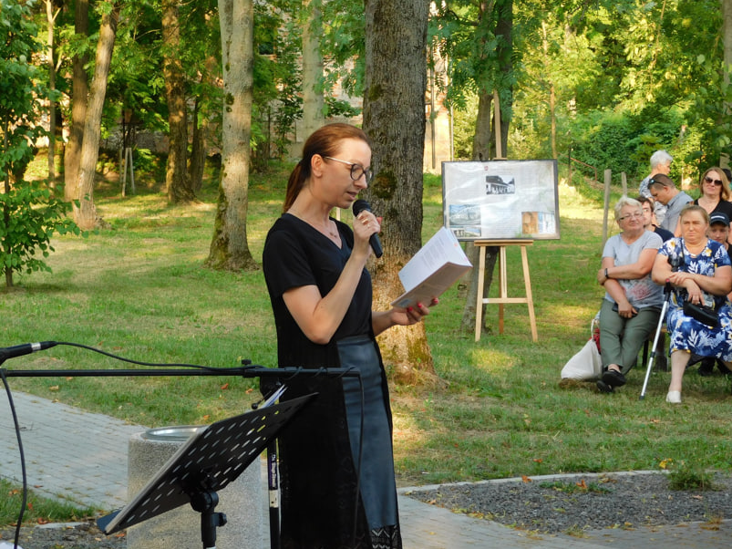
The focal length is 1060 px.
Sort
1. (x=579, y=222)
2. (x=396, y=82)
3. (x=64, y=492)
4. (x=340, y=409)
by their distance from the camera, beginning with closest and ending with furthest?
(x=340, y=409), (x=64, y=492), (x=396, y=82), (x=579, y=222)

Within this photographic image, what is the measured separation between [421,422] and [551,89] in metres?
31.4

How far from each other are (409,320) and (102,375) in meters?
1.51

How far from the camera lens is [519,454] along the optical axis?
8.37 metres

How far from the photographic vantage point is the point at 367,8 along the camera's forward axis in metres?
10.4

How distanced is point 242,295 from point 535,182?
6.38 metres

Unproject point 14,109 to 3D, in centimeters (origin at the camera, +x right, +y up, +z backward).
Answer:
(-543, 254, -1633)

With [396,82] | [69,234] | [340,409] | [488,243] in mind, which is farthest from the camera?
[69,234]

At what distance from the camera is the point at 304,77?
2644 cm

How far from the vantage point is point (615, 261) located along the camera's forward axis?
38.4 ft

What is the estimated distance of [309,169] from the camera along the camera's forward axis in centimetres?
382

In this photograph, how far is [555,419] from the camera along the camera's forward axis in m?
9.52

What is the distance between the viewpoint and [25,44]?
643 inches

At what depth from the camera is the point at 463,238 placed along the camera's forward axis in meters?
14.5

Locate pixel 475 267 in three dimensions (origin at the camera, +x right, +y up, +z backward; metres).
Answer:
(1.62, 0.10, -15.68)

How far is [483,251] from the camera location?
48.5 ft

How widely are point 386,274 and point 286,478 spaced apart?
6.78 metres

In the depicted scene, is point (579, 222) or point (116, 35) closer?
point (116, 35)

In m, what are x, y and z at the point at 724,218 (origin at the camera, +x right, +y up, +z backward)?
(3.73, 0.58, -11.04)

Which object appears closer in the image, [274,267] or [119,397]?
[274,267]

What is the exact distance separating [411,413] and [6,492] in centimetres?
384

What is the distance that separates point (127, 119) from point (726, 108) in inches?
1400
